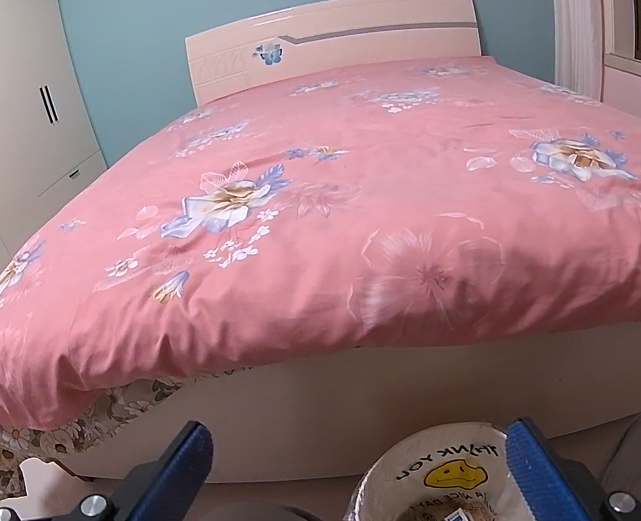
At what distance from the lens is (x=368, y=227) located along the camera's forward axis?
392mm

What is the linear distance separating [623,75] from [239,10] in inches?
87.29

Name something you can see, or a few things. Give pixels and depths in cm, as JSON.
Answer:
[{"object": "pink floral quilt", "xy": [389, 206], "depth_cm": 43.4}]

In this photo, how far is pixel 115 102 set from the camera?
2277 millimetres

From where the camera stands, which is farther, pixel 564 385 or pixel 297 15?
pixel 297 15

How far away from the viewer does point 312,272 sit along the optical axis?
1.217 ft

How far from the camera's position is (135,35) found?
2.024 m

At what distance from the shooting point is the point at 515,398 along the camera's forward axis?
1.765 ft

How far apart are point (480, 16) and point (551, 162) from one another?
2044mm

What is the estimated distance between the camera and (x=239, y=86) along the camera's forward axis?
219.8 centimetres

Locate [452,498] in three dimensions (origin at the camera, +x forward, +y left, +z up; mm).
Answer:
(554, -232, -422)

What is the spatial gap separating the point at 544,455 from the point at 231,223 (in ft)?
1.614

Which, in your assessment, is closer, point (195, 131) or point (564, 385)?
point (564, 385)

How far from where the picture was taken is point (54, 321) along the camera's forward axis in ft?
1.366

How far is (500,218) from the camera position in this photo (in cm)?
35.9

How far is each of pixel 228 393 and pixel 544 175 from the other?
1.776 feet

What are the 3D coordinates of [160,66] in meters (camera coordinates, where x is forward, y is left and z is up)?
(2.155, 1.082, 1.323)
